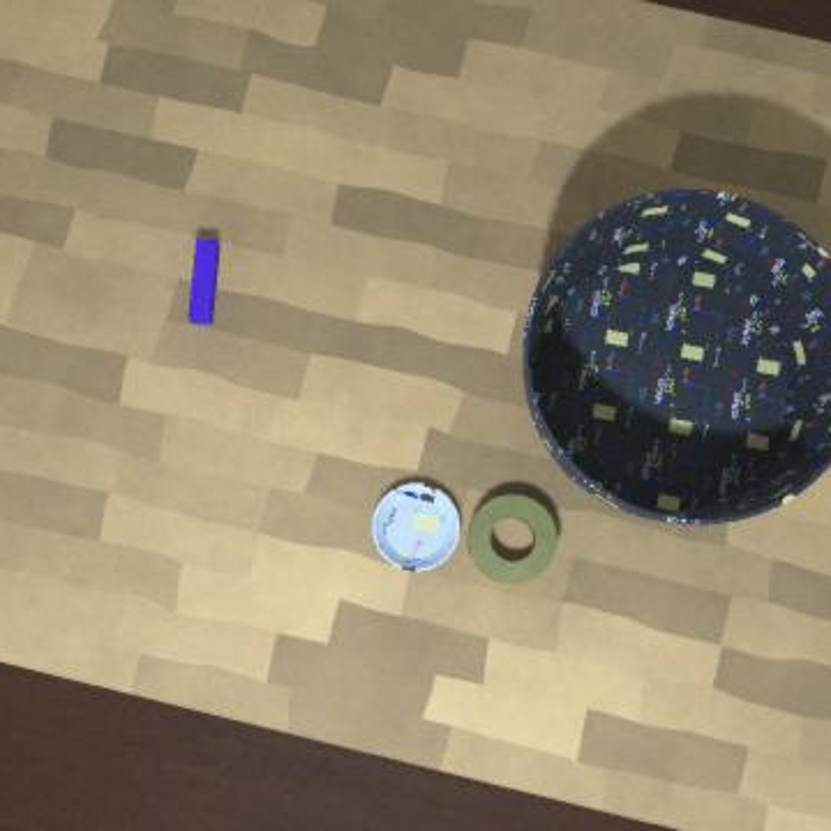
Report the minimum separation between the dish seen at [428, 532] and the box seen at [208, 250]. 18 centimetres
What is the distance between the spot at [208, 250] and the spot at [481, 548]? 29 centimetres
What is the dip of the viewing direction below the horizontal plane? 80 degrees
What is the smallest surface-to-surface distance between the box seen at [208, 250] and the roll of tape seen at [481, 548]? 24 centimetres
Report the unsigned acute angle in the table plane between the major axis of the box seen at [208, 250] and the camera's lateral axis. 86 degrees
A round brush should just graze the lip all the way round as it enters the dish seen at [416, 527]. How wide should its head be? 6 centimetres
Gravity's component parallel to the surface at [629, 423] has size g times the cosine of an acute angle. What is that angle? 90 degrees
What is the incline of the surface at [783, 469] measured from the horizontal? 81 degrees
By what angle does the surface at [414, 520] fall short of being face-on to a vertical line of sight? 0 degrees
